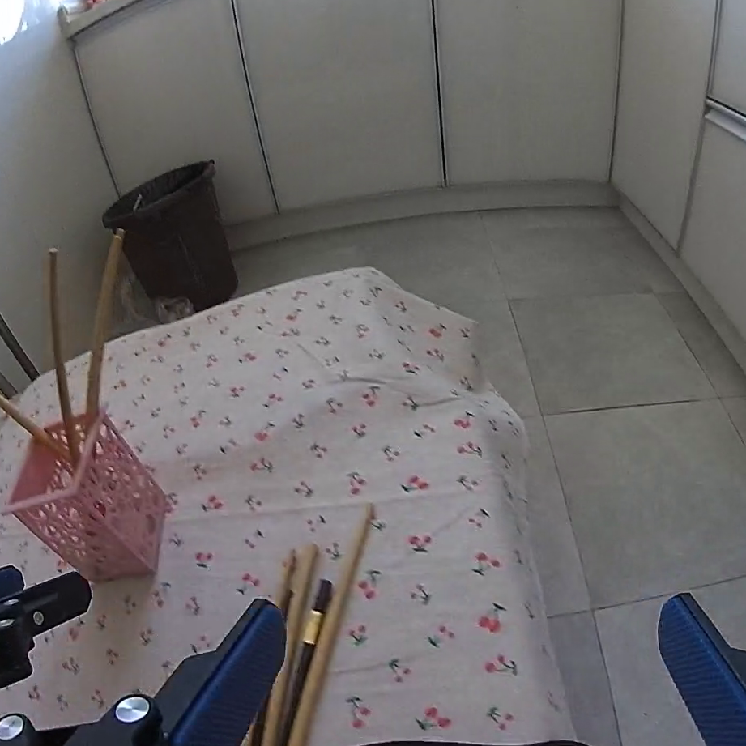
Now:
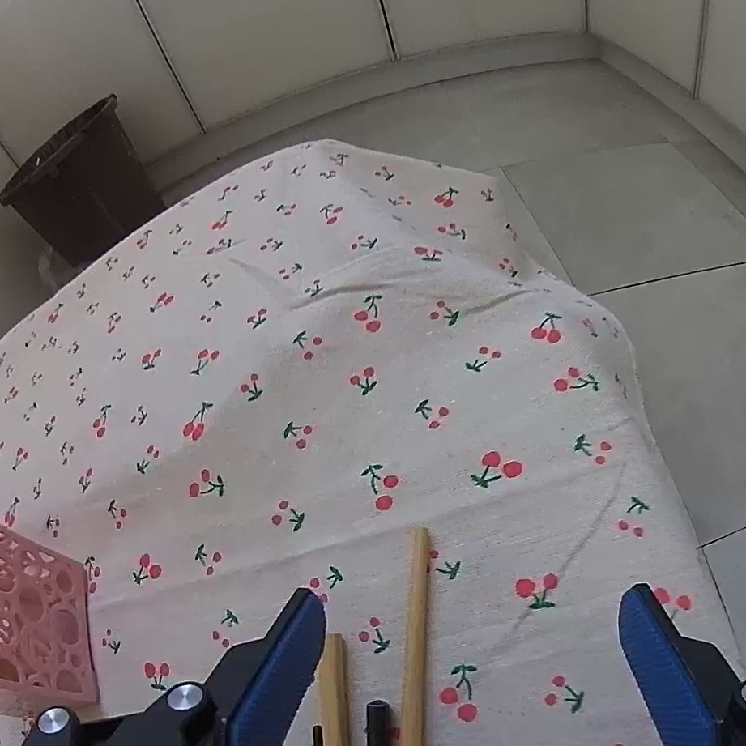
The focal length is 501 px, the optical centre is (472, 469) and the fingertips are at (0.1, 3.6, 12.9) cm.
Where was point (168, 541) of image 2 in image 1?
[230, 491]
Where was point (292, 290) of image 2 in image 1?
[330, 373]
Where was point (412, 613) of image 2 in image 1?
[355, 543]
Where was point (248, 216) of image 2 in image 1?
[310, 317]
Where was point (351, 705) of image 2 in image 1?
[312, 580]
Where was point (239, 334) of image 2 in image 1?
[295, 390]
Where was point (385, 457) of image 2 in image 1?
[362, 470]
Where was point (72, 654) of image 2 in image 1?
[149, 539]
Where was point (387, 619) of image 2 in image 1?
[342, 544]
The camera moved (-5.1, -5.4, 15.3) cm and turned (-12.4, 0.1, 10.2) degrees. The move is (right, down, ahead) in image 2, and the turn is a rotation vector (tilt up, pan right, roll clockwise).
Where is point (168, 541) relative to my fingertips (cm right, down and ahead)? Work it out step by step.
Match in image 1: (230, 491)
Lens distortion: large, but it mostly cancels out here
Corrected for the turn = (230, 491) rotated by (12.4, -0.1, -10.2) degrees = (226, 426)
Shift in y = 426 - 541 = -115 px
Pixels from centre = 426 - 469 = -43 px
Depth = (focal length * move down - pixels from centre * move ahead) / shift = (501 * (-5.4) - (-43) * 15.3) / (-115) = (-2705.4 - (-657.9)) / (-115) = -2047.5 / (-115) = 17.8 cm
Right of the camera: about -12.6 cm
Down from the camera: about 3.0 cm
From the fingertips = (right, down, depth) - fingertips = (-12.6, 3.0, 17.8) - (0.1, 3.6, 12.9) = (-12.7, -0.6, 4.9) cm
Would the fingertips close on that exact spot? no
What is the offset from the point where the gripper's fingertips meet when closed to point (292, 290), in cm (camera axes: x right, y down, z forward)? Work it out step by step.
Match in image 1: (330, 373)
Lens distortion: too large to triangulate
Depth by eye: about 21.2 cm
Right of the camera: about -8.4 cm
Down from the camera: about -8.4 cm
From the fingertips = (right, down, depth) - fingertips = (-8.4, -8.4, 21.2) - (0.1, 3.6, 12.9) = (-8.5, -12.0, 8.3) cm
Would the fingertips close on that exact spot? no
